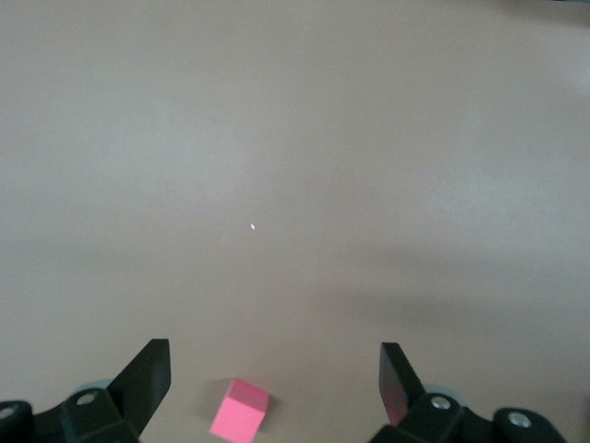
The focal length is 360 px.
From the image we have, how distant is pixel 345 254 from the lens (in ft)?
1.795

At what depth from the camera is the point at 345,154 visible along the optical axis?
537 mm

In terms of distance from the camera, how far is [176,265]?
0.549 meters

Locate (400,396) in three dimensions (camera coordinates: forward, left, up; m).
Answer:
(0.118, -0.034, -0.057)

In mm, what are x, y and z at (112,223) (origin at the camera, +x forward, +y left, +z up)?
(544, 283, 3)

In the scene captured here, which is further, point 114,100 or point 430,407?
point 114,100

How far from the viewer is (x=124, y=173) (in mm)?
539

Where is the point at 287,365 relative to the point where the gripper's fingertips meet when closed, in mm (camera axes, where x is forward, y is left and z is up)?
(395, 7, -157)

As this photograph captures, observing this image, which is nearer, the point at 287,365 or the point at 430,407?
the point at 430,407

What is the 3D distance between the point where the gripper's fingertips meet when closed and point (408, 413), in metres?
0.074

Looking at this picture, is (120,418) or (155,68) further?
(155,68)

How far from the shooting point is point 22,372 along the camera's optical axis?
562 millimetres

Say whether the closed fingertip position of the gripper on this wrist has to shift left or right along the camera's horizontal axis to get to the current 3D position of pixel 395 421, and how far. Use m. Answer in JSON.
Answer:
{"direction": "right", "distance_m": 0.045}

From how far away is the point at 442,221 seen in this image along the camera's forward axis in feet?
1.783

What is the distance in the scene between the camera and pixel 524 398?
563 mm

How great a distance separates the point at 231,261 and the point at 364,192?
22.8 cm

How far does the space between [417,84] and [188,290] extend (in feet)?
1.529

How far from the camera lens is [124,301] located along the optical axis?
55.3 centimetres

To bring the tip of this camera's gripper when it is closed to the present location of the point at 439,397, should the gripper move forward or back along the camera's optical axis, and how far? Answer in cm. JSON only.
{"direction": "back", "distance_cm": 5.4}

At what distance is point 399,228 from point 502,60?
29.3 cm

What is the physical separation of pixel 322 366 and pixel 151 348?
46.3cm

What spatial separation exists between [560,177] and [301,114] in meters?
0.404

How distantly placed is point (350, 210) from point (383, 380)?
1.342ft

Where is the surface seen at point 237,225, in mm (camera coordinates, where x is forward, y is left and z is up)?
(545, 92, 0)

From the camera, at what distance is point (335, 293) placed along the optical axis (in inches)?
21.70
